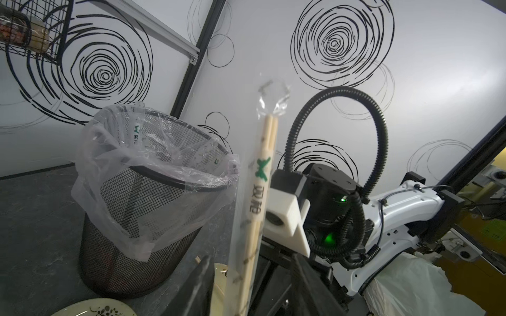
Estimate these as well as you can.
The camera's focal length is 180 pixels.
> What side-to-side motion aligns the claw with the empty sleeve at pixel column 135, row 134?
left: 216 mm
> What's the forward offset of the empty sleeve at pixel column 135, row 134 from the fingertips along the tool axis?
around 253 mm
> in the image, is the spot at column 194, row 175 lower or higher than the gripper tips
higher
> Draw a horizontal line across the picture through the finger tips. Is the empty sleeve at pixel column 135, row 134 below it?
no
